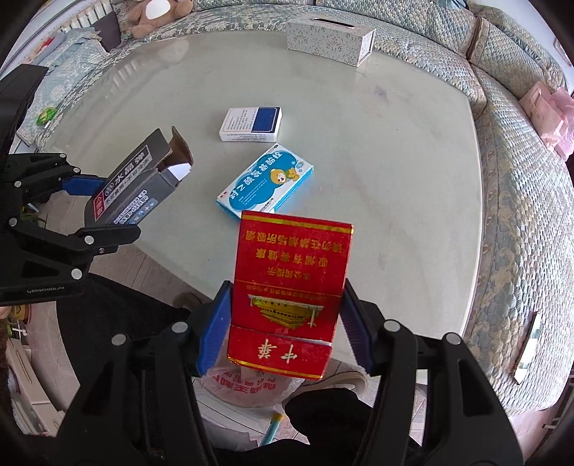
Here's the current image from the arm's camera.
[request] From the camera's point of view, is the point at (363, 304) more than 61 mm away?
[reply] yes
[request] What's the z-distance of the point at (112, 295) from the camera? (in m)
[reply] 0.321 m
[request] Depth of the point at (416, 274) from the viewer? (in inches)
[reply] 9.3 in
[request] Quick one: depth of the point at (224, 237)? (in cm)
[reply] 26.3 cm
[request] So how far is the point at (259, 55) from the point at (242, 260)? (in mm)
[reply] 545 mm
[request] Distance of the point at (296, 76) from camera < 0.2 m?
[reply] no
